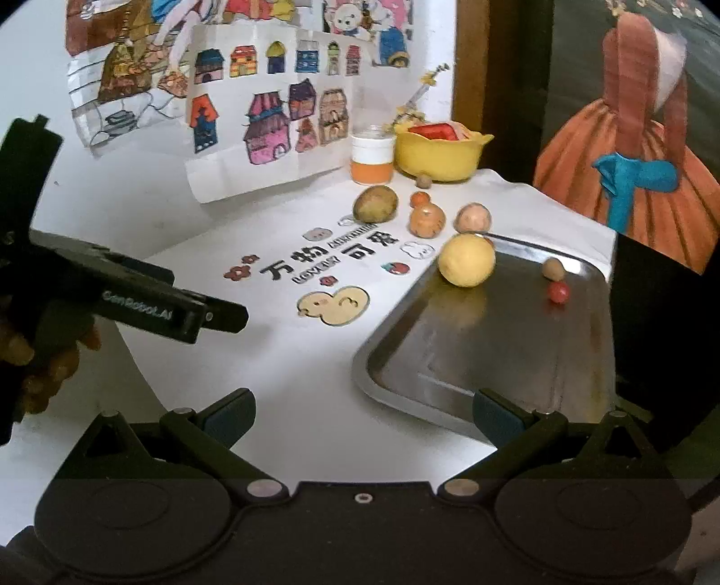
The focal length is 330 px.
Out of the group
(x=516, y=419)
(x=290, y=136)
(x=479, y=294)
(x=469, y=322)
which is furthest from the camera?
(x=290, y=136)

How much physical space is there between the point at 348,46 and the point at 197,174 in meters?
0.349

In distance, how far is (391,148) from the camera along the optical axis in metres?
0.558

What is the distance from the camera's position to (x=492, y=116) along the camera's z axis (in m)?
0.672

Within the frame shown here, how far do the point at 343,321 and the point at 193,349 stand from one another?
0.455 feet

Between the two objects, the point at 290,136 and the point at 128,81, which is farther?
the point at 290,136

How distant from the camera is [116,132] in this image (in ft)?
0.915

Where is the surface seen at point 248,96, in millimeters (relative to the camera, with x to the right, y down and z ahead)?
(-160, -299, 382)

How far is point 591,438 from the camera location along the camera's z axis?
0.210ft

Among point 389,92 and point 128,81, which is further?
point 389,92

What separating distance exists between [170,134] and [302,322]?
0.305 meters

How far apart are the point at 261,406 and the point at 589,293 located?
0.364 meters

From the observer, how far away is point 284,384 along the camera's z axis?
248 millimetres

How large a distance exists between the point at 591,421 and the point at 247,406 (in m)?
0.234

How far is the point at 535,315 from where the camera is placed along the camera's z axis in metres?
0.308

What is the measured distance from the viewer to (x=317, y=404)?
0.234 metres

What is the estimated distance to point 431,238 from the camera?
0.436 metres

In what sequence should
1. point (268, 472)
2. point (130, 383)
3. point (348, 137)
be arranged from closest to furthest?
point (268, 472) → point (130, 383) → point (348, 137)

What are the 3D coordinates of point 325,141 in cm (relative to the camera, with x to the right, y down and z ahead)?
(-6.5, -29.1, 52.5)

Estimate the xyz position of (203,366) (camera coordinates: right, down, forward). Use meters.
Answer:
(-0.133, 0.046, 0.256)

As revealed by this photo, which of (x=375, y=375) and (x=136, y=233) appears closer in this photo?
(x=375, y=375)

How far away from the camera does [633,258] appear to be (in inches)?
28.50

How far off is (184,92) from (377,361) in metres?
0.400
